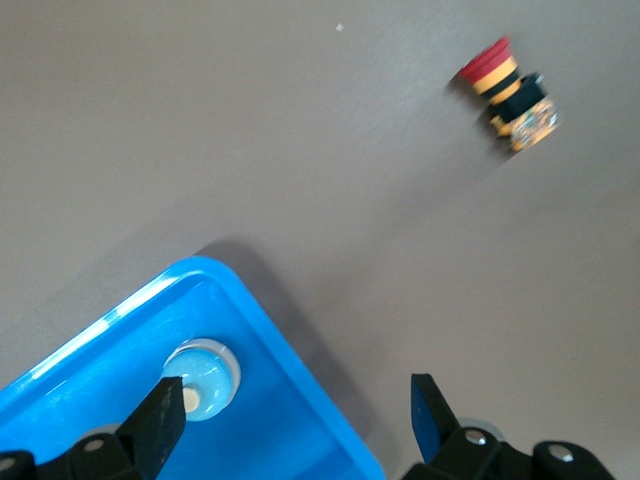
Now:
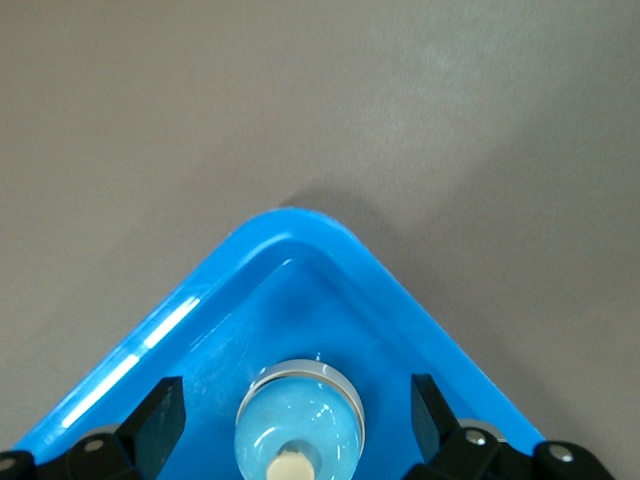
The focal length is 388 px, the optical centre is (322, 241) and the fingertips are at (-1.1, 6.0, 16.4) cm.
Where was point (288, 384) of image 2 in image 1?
[195, 352]
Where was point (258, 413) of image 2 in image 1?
[175, 366]
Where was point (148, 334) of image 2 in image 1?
[117, 314]
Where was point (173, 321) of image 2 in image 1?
[133, 308]
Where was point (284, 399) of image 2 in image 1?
[191, 360]
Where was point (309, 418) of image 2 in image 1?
[203, 373]
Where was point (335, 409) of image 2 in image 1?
[219, 369]
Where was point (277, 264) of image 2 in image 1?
[196, 283]
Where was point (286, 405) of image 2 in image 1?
[192, 363]
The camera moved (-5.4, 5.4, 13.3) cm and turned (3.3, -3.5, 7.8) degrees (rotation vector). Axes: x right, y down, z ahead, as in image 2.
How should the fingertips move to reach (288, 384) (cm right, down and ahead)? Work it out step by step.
Match in image 1: (195, 352)
Lens distortion: small
With the camera's turn undone = (195, 352) rotated by (-3.3, 3.5, -7.8) degrees = (236, 389)
Disparity in x = 236 - 288 = -52 px
Pixels from centre = 236 - 322 = -86 px
Depth = (focal length * move right - pixels from centre * move ahead) / disparity = (388 * (-5.4) - (-86) * 13.3) / (-52) = (-2095.2 - (-1143.8)) / (-52) = -951.4 / (-52) = 18.3 cm
Right of the camera = (x - centre x) * depth / focal length = (288 - 322) * 18.3 / 388 = -1.6 cm
Down from the camera = (y - centre y) * depth / focal length = (384 - 241) * 18.3 / 388 = 6.7 cm
Offset = (right, down, depth) - fingertips = (-1.6, 6.7, 18.3) - (-1.1, 6.0, 16.4) = (-0.5, 0.7, 1.9) cm
Between the fingers? no
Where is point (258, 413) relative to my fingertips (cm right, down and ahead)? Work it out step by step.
Match in image 1: (175, 366)
Lens distortion: small
With the camera's turn undone = (175, 366) rotated by (-3.3, 3.5, -7.8) degrees = (218, 406)
Disparity in x = 218 - 258 = -40 px
Pixels from centre = 218 - 322 = -104 px
Depth = (focal length * move right - pixels from centre * move ahead) / disparity = (388 * (-5.4) - (-104) * 13.3) / (-40) = (-2095.2 - (-1383.2)) / (-40) = -712 / (-40) = 17.8 cm
Right of the camera = (x - centre x) * depth / focal length = (258 - 322) * 17.8 / 388 = -2.9 cm
Down from the camera = (y - centre y) * depth / focal length = (413 - 241) * 17.8 / 388 = 7.9 cm
Offset = (right, down, depth) - fingertips = (-2.9, 7.9, 17.8) - (-1.1, 6.0, 16.4) = (-1.8, 1.9, 1.4) cm
Between the fingers? no
